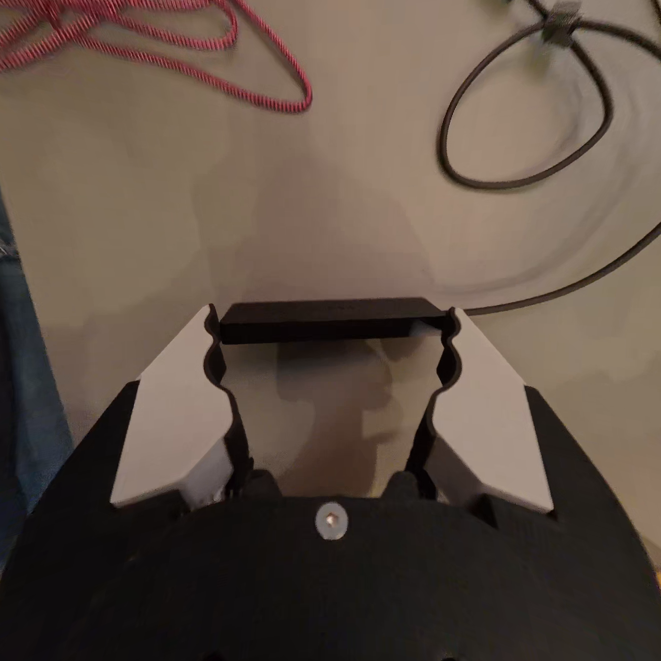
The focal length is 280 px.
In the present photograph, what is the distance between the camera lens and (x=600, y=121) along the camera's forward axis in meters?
0.163

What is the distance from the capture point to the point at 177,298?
168 mm

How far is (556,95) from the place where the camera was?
6.46 inches

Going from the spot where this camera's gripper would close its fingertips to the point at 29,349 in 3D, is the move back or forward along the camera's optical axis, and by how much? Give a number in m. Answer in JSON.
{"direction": "forward", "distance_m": 0.043}

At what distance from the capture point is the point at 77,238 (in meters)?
0.169

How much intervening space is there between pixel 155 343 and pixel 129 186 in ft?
0.319

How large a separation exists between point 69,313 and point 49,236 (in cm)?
4.8

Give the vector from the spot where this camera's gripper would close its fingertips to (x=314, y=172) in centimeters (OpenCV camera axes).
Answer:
(-1.0, -8.0, 1.5)

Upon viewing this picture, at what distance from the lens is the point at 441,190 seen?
0.165m

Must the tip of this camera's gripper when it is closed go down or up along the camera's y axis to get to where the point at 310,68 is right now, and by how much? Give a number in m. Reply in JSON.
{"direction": "up", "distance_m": 0.144}

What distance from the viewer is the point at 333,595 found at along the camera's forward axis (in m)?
0.041

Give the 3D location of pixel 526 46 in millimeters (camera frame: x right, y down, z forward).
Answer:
(117, -169, 165)

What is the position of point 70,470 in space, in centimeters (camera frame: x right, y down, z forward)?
(-5.7, 3.1, 6.1)

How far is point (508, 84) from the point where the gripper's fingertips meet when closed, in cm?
16.9

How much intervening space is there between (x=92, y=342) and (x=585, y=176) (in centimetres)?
31.0

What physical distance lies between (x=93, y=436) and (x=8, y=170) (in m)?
0.212

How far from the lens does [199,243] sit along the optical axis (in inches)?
6.61

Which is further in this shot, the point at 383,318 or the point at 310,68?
the point at 310,68

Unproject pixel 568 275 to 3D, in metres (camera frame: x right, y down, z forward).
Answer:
(0.140, -0.032, 0.163)

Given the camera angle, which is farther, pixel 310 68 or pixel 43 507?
pixel 310 68

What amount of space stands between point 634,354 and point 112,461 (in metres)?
0.248

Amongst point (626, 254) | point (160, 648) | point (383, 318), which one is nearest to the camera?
point (160, 648)

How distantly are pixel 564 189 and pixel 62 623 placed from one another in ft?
0.821

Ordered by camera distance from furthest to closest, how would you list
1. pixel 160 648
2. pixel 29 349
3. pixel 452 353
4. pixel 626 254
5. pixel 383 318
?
pixel 29 349 → pixel 626 254 → pixel 383 318 → pixel 452 353 → pixel 160 648

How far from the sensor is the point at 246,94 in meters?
0.166

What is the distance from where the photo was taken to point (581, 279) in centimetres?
15.9

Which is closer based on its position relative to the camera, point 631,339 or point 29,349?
point 631,339
